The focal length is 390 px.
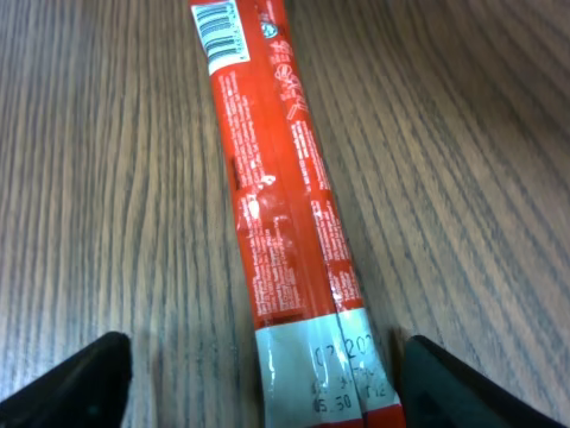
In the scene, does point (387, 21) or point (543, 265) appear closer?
point (543, 265)

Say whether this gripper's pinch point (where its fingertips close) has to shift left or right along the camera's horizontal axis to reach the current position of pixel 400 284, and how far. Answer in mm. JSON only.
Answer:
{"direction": "right", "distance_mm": 37}

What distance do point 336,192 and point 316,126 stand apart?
2.5 centimetres

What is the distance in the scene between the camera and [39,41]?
5.79 inches

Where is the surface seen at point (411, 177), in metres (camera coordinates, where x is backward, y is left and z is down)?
(-0.123, -0.040, -0.011)

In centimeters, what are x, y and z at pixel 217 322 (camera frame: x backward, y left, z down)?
(-10.9, 1.9, 3.1)

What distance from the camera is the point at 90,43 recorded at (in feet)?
0.478

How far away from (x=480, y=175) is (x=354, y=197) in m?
0.040

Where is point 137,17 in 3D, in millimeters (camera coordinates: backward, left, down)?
(-149, 59, -78)

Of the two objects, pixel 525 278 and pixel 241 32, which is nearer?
pixel 525 278

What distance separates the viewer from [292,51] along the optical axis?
13.3 cm

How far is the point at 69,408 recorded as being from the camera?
0.219ft

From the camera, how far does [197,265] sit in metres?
0.115

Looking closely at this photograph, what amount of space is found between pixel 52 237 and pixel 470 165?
13.5 cm

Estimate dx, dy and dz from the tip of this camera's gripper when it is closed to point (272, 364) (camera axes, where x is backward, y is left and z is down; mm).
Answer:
(-2, -1, 3)

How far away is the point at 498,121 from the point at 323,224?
0.072 metres

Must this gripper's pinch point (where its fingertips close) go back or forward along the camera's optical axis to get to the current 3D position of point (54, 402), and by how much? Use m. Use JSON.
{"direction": "back", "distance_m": 0.033}

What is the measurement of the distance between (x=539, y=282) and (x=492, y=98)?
0.204ft

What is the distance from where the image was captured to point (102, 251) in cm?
11.8

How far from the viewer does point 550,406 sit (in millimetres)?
101

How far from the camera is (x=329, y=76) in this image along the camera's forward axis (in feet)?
0.449

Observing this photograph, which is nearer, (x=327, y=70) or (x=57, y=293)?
(x=57, y=293)

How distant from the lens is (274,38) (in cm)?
13.2

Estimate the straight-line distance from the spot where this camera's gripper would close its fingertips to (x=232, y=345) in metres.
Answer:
0.017
